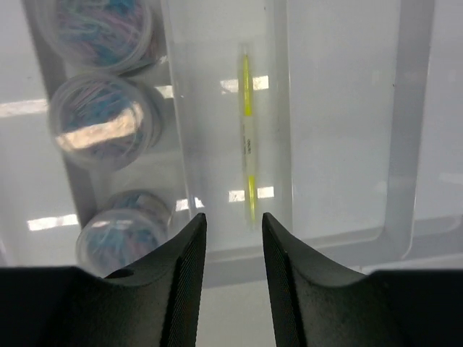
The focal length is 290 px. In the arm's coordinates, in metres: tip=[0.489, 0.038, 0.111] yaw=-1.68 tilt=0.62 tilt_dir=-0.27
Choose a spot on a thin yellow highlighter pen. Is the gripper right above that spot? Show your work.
Thin yellow highlighter pen: pixel (248, 118)
Spot straight below the gripper: (223, 170)
Offset right in the picture ≈ 0.020 m
Offset up in the picture ≈ 0.042 m
Picture right, in the arm's axes = (cos(yaw), sin(yaw)) = (cos(-1.68), sin(-1.68)) = (-0.109, -0.994)
Picture up, in the arm's axes = (-sin(yaw), cos(yaw)) = (0.994, -0.109)
Move = offset right × picture right + offset up × picture up = 0.020 × (-0.109, -0.994) + 0.042 × (0.994, -0.109) = (0.040, -0.024) m
New position = tip + move = (0.489, 0.038) + (0.040, -0.024) = (0.529, 0.014) m
Distance to move = √(0.040² + (-0.024)²) = 0.047 m
Lined up (within 0.02 m)? 0.047 ≥ 0.02, so no
